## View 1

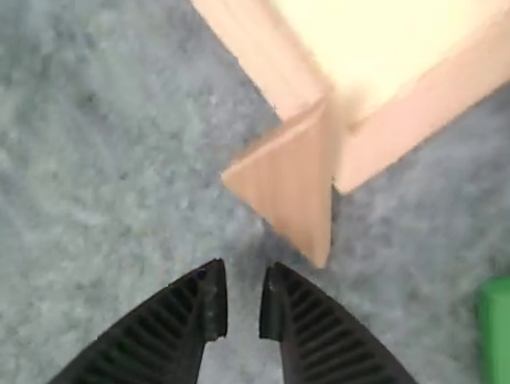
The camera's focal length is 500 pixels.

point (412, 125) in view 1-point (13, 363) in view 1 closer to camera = Point (412, 125) in view 1.
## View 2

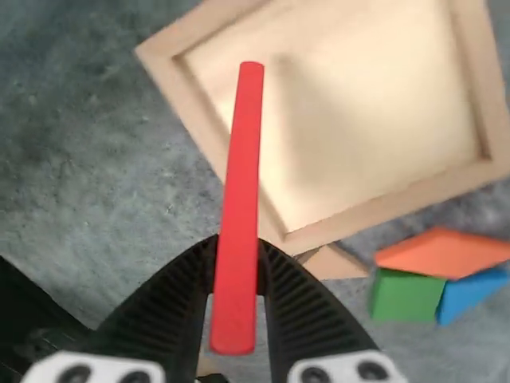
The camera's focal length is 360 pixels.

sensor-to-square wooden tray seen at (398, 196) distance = 17.4 cm.
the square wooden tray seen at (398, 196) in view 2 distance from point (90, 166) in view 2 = 15.2 cm.
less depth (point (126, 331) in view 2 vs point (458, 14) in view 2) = Point (126, 331) in view 2.
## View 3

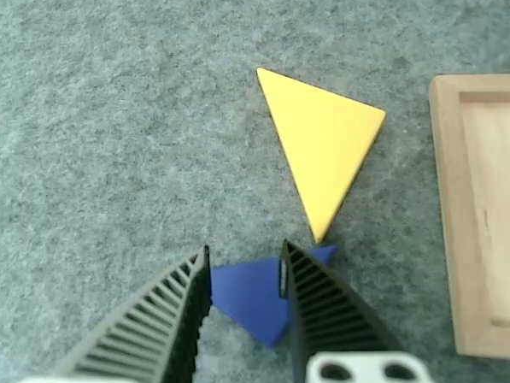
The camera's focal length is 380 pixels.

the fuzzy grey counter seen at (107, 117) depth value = 19.0 cm.
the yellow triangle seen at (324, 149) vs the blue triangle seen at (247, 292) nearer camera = The blue triangle.
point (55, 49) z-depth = 20.9 cm.
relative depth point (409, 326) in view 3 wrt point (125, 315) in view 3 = 5.0 cm.
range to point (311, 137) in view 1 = 10.1 cm.
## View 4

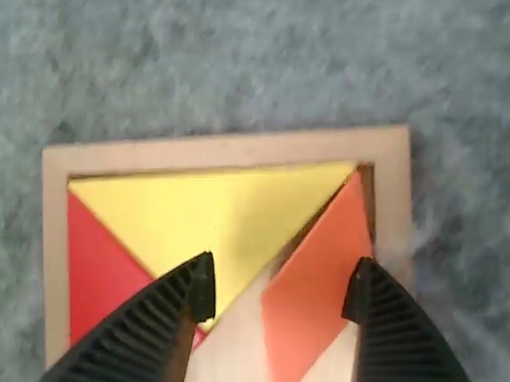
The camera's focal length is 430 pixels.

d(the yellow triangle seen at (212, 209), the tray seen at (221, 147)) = 2.0 cm.
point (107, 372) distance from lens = 8.2 cm.
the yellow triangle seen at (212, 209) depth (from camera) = 14.0 cm.
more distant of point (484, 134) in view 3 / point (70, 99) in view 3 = Point (70, 99) in view 3.
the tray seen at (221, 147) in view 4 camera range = 13.9 cm.
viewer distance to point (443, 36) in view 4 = 13.0 cm.
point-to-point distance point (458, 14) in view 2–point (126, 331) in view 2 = 15.7 cm.
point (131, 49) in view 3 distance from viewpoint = 20.1 cm.
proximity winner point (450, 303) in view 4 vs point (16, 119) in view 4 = Point (450, 303) in view 4.
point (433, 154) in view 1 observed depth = 11.9 cm.
